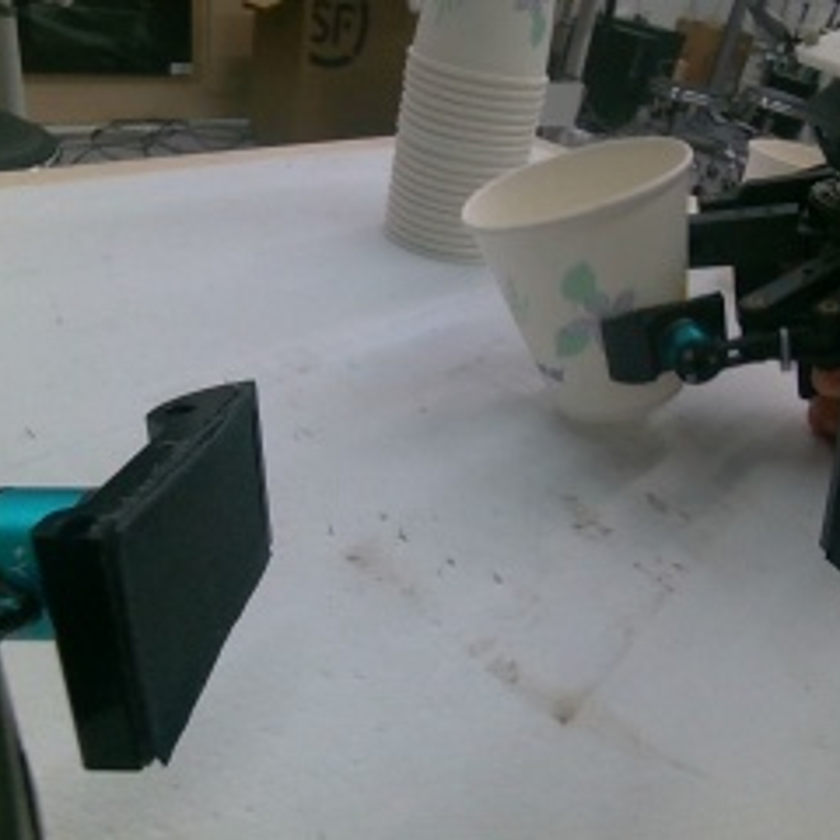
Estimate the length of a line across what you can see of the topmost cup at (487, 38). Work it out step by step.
Physical span: about 6.4 cm
Endpoints: (414, 38), (547, 38)
Span in the image = 547 - 414 = 133 px
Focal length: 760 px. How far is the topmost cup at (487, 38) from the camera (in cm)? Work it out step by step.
Depth = focal length * physical span / span in the image = 760 * 6.4 / 133 = 36.6 cm
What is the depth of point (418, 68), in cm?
37.0
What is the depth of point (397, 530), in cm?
22.4
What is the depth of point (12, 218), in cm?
34.3
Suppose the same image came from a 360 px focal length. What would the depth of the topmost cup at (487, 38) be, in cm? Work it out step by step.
Depth = focal length * physical span / span in the image = 360 * 6.4 / 133 = 17.3 cm
